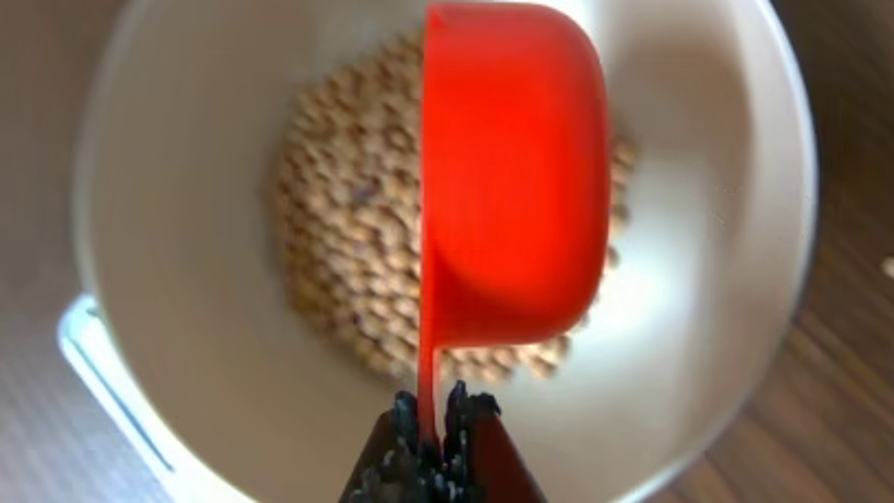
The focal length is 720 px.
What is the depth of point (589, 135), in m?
0.100
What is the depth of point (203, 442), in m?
0.165
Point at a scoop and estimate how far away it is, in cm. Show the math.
Position in the image: (515, 113)
Opposite edges: (421, 220), (606, 221)
Size in pixels = √((606 - 421)² + (221 - 220)²) = 185 px
Physical size ≈ 2.6 cm
Depth = focal length · physical size / size in pixels = 720 · 2.6 / 185 = 10.1 cm
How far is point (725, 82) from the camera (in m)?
0.165
